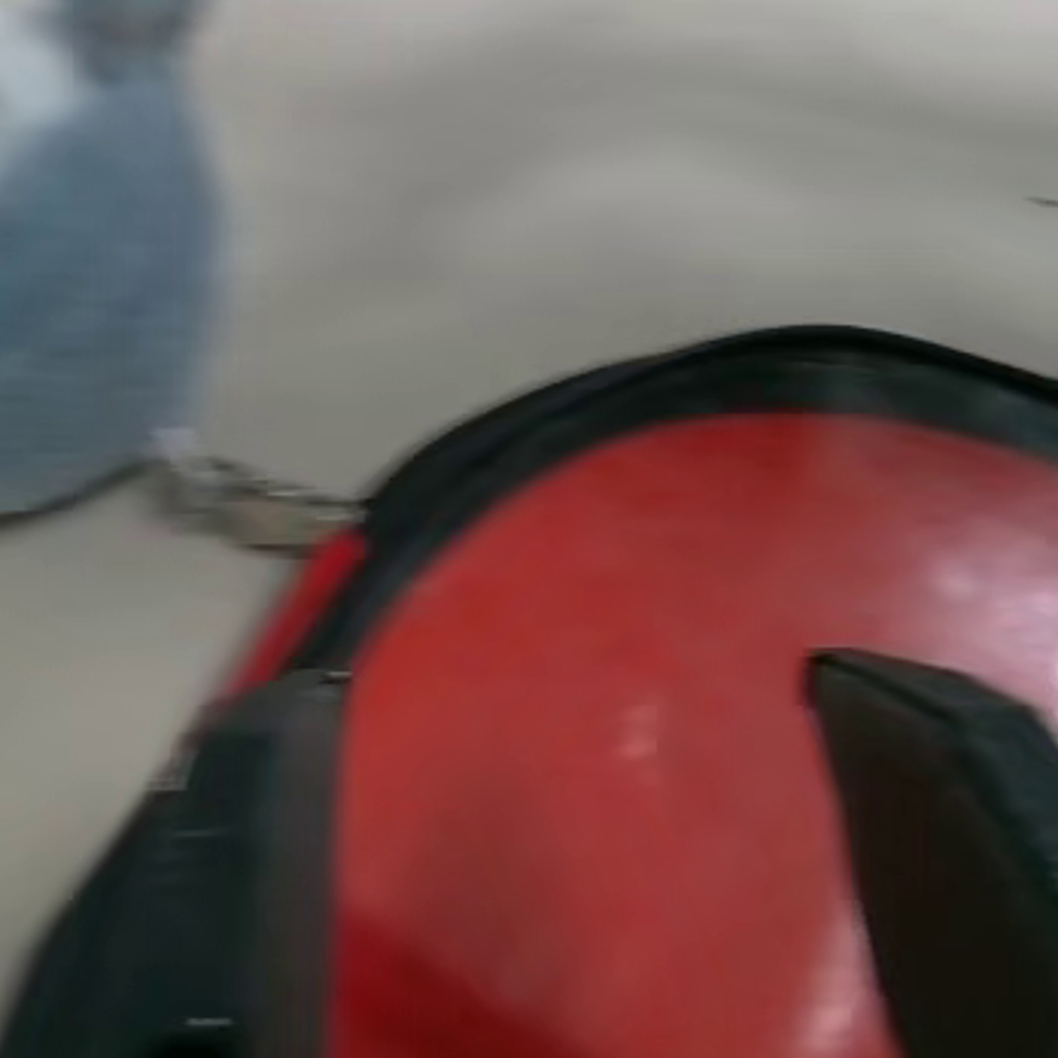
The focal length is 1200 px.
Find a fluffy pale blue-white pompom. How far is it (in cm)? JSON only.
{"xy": [7, 299], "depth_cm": 17.2}
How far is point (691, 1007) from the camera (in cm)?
13.3
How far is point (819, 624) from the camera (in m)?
0.174
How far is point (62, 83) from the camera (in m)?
0.169
